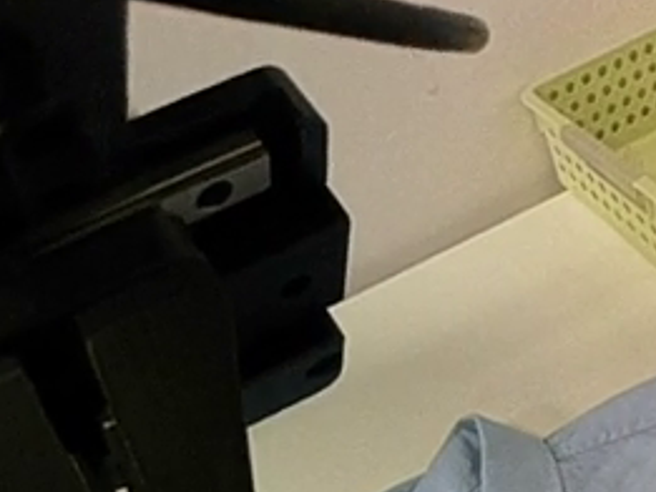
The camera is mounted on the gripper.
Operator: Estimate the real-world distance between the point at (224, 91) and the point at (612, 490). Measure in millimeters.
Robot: ~362 millimeters
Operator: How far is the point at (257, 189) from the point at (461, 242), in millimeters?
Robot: ~524 millimeters
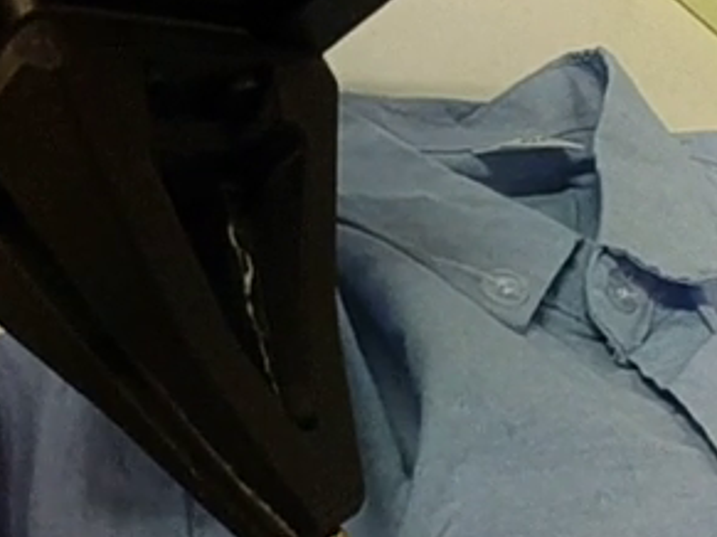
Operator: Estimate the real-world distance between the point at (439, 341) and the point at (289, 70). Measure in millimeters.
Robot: ~88 millimeters
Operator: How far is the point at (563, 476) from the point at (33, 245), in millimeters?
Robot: ~123 millimeters
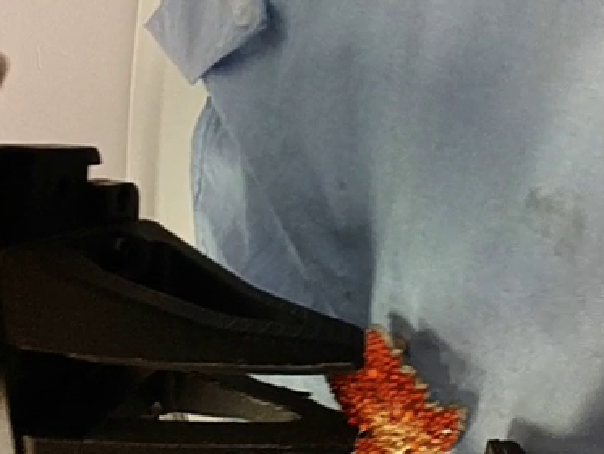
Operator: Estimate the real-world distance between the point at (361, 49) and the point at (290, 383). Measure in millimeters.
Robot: ~87 millimeters
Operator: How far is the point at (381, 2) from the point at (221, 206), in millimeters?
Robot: ~101 millimeters
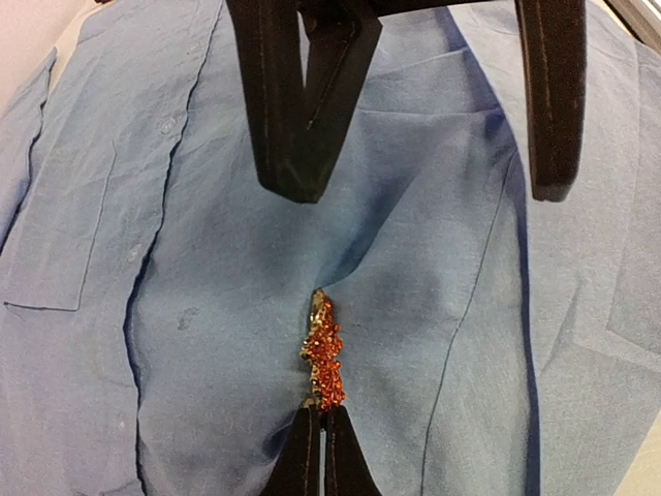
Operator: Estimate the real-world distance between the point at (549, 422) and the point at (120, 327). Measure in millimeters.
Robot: ~191 millimeters
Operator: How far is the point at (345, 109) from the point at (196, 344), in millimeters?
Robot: ~111 millimeters
